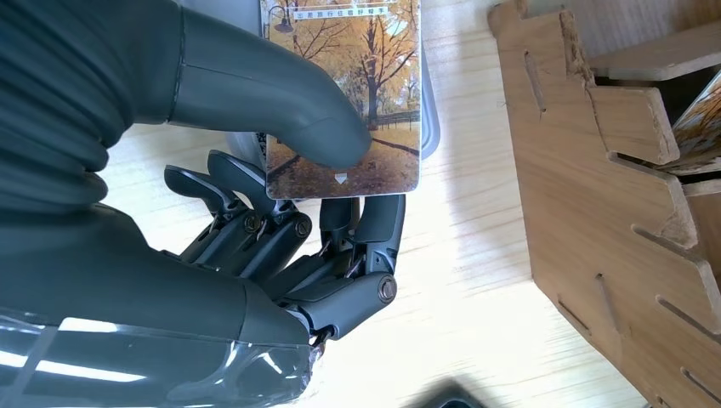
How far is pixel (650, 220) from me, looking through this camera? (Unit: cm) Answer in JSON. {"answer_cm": 11.8}
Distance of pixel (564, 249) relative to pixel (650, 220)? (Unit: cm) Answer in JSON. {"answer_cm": 6.6}
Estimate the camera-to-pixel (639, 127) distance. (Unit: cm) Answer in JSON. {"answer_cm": 11.3}
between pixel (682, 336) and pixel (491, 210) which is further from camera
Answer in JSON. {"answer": "pixel (491, 210)"}
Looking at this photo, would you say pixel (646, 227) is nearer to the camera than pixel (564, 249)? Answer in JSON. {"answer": true}
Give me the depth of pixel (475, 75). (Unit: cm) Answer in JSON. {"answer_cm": 19.2}
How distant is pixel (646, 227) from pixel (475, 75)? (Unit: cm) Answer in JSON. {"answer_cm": 11.0}
